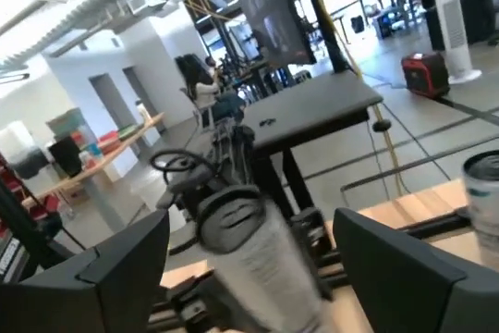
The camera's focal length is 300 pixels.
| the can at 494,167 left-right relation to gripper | right |
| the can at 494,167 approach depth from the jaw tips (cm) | 17.6 |
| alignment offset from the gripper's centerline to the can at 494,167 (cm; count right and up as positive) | 25.3, -4.6 |
